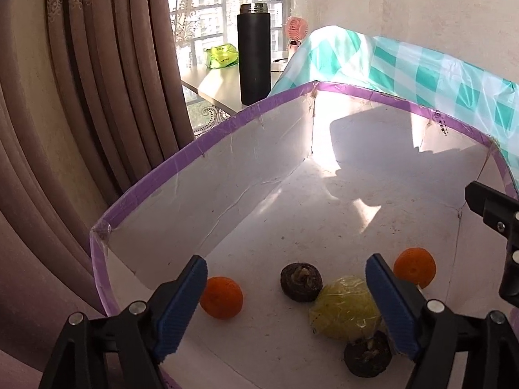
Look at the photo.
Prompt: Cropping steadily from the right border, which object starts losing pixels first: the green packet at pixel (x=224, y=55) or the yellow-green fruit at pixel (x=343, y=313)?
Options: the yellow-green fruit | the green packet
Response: the yellow-green fruit

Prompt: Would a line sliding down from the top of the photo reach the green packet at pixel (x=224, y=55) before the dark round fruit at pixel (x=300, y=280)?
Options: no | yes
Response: yes

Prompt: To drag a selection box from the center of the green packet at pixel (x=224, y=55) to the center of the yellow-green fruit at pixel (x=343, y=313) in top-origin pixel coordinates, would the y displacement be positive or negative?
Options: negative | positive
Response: positive

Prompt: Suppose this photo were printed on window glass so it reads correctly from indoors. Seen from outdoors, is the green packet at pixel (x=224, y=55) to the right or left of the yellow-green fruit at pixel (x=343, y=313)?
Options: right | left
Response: right

